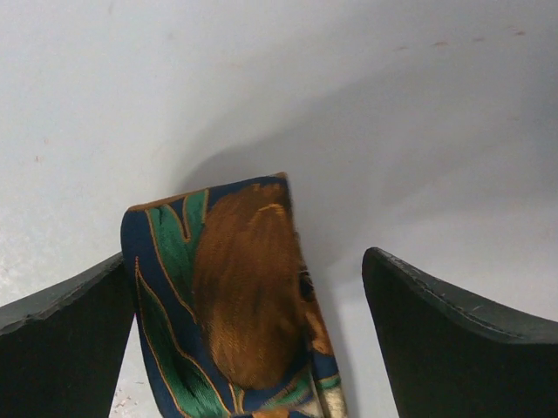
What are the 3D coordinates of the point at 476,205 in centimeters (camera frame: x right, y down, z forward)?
(8.5, -0.1, 16.8)

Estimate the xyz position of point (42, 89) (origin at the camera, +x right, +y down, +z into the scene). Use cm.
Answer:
(-9.3, -4.7, 14.0)

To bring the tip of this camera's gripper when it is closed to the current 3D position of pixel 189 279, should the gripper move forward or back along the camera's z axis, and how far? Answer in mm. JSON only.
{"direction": "back", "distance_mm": 39}

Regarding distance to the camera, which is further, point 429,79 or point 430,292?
point 429,79

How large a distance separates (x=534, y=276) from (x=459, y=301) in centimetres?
11.7

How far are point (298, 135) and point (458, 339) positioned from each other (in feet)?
0.32

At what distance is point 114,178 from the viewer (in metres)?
0.15

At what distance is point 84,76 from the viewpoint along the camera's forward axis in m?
0.14

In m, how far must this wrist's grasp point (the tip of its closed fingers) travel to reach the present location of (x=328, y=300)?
0.05

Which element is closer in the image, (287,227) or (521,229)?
(287,227)

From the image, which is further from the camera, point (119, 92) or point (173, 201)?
point (119, 92)

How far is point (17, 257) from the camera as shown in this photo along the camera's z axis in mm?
156

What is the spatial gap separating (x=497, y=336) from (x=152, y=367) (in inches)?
3.74

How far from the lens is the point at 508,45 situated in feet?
0.50

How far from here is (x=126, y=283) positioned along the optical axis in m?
0.13

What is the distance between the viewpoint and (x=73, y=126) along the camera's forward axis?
0.14m

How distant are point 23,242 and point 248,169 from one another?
0.10 meters

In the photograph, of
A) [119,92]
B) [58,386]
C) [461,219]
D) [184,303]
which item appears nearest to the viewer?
[58,386]

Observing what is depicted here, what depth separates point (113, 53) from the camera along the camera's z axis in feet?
0.46

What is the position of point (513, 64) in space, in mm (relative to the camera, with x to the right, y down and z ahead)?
(92, -57, 154)

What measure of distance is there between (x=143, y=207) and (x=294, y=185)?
64 mm

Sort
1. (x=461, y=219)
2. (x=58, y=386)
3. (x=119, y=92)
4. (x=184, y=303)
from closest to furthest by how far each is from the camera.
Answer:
(x=58, y=386) → (x=184, y=303) → (x=119, y=92) → (x=461, y=219)

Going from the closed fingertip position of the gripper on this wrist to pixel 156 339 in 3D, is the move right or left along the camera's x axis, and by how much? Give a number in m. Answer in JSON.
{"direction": "left", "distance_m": 0.026}

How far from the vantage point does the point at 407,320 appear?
10.8 cm

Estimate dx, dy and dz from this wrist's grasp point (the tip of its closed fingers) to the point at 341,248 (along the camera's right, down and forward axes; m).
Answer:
(0.039, -0.001, 0.019)

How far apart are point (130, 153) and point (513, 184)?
162 millimetres

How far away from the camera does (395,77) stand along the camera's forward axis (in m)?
0.15
